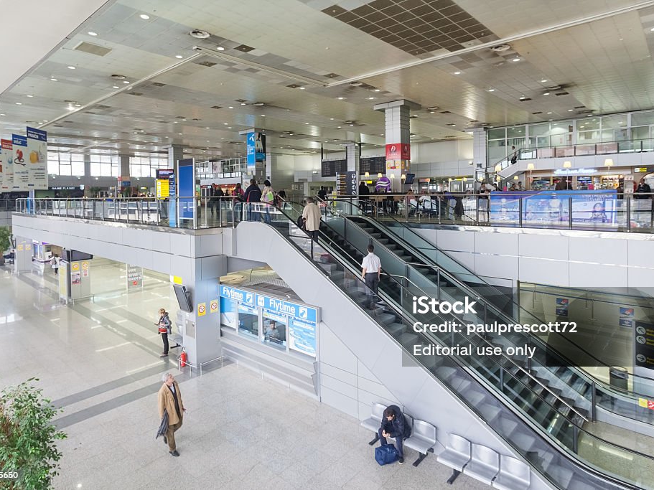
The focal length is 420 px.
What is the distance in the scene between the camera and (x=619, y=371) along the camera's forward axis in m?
9.04

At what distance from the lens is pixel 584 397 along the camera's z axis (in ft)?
26.2

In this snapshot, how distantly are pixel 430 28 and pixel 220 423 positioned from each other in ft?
32.1

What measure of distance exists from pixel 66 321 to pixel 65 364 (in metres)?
4.99

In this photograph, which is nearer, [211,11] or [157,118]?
[211,11]

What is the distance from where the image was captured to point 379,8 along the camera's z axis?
28.2 feet

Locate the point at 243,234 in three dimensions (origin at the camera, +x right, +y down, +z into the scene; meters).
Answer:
(-2.27, -0.27, 11.31)

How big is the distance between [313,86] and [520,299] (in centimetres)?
988

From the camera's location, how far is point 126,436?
25.5 feet

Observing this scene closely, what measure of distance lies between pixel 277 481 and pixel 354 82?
12.1m

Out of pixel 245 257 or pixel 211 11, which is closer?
pixel 211 11

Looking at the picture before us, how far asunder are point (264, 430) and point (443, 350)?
12.2ft

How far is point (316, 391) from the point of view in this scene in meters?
9.48

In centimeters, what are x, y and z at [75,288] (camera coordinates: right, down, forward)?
(-1102, 189, 1842)

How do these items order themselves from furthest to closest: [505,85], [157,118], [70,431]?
1. [157,118]
2. [505,85]
3. [70,431]

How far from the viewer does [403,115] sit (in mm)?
17272

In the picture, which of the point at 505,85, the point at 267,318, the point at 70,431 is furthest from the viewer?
the point at 505,85

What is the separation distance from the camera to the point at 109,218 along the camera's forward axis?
15242 mm

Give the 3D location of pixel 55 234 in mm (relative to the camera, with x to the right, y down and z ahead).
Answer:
(-12708, -472, 19679)

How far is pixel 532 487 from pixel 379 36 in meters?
9.77

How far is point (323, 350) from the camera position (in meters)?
9.42

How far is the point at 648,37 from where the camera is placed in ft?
33.7

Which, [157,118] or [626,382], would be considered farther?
[157,118]
